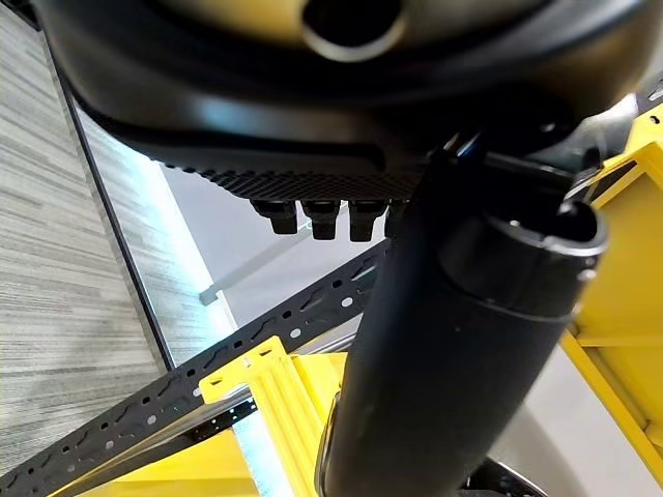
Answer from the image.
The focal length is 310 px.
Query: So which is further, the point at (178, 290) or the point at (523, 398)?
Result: the point at (178, 290)
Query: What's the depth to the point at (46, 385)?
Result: ~64.0 centimetres
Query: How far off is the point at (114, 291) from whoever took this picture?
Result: ~92.5 centimetres
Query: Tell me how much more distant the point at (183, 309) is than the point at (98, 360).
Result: ~36.4 centimetres
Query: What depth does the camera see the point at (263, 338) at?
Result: ~31.1 centimetres
